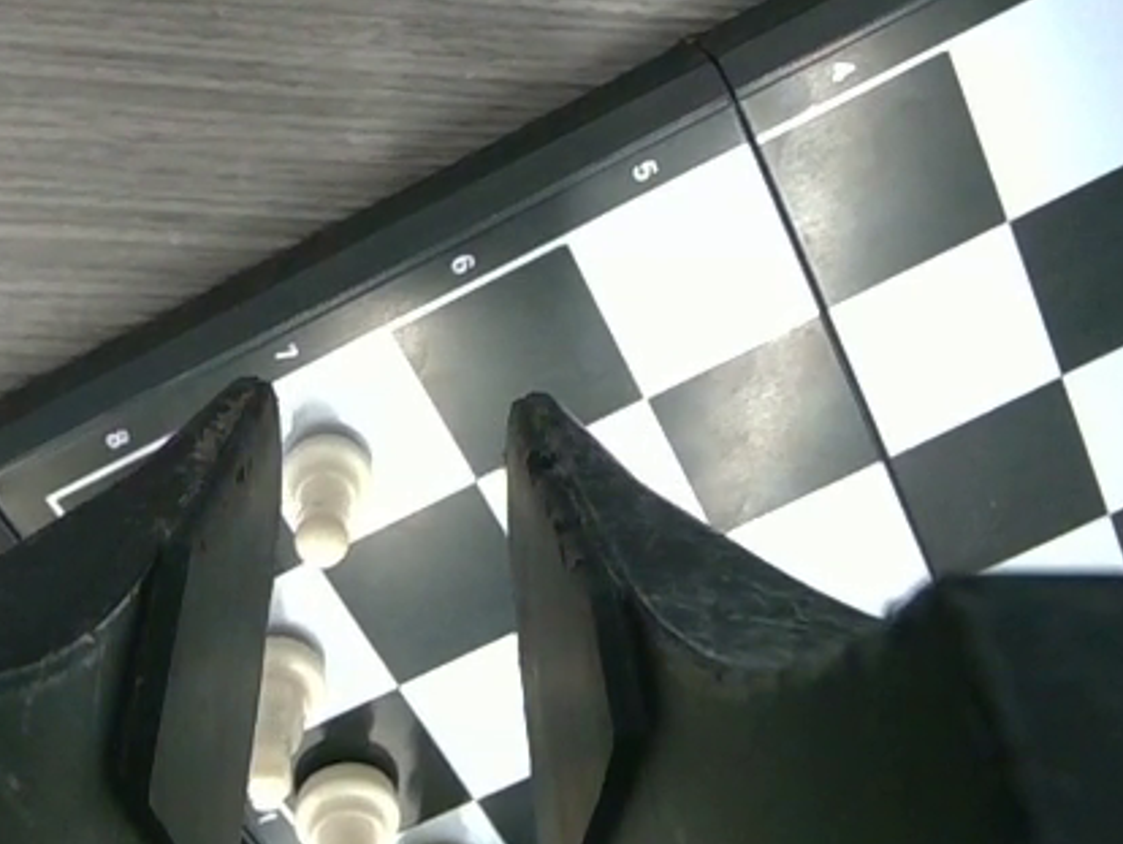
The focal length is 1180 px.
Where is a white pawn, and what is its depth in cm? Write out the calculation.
Location: (291, 658)
Endpoints: (277, 807), (298, 640)
Span in pixels = √((298 − 277)² + (807 − 640)²) = 168 px
True span ≈ 2.8 cm
Depth = focal length × true span ÷ span in pixels = 1180 × 2.8 ÷ 168 = 19.7 cm
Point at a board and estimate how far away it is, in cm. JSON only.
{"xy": [907, 270], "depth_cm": 19.0}
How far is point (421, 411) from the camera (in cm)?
19.4
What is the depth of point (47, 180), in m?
0.193
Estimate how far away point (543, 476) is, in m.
0.106
